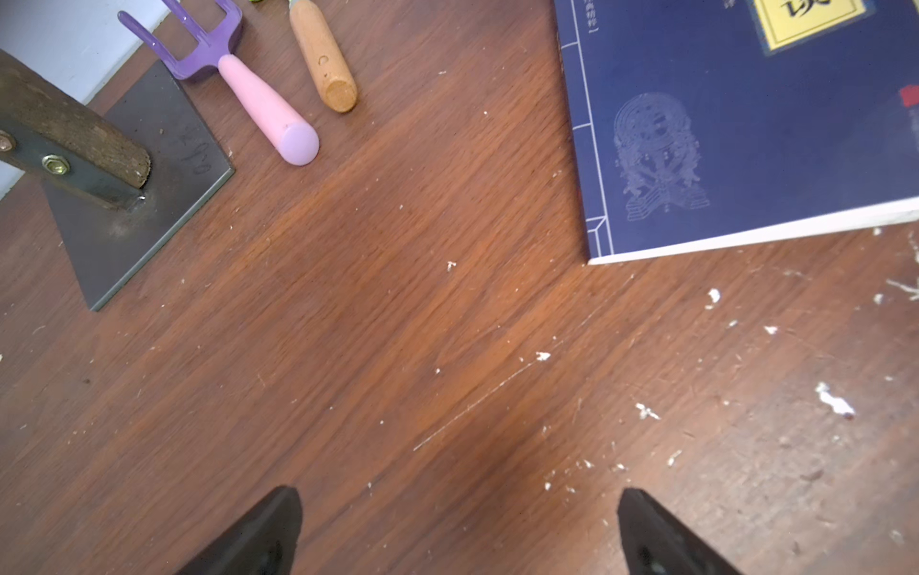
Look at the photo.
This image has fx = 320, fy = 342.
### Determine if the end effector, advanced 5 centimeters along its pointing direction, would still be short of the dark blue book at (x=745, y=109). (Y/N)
Y

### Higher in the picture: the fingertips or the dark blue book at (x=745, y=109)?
In the picture, the dark blue book at (x=745, y=109) appears higher than the fingertips.

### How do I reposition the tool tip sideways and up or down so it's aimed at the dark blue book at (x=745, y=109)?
Move the gripper 13.3 centimeters right and 9.8 centimeters up.

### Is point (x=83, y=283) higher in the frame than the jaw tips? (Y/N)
Y.

